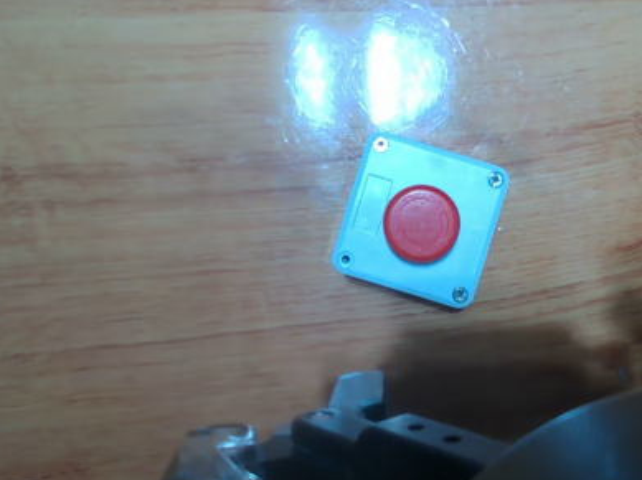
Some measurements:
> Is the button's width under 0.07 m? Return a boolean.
true
